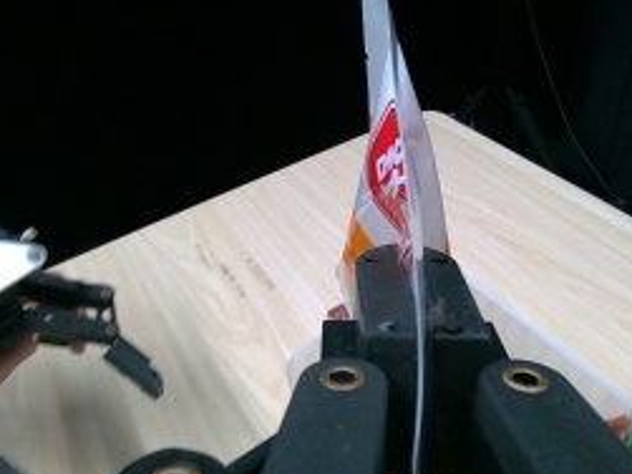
The camera sees pixel <459, 112> at a depth of 1490 millimetres.
Out of pixel <33, 326> and pixel <532, 112>, the one further from the camera is pixel <532, 112>.
Comparing pixel <499, 36> and pixel <122, 258>, the more distant object is pixel <499, 36>.
Relative to the camera, pixel <542, 202> sits at a depth of 533 millimetres.
From where the picture was taken, pixel <278, 185> is about 615 millimetres away.
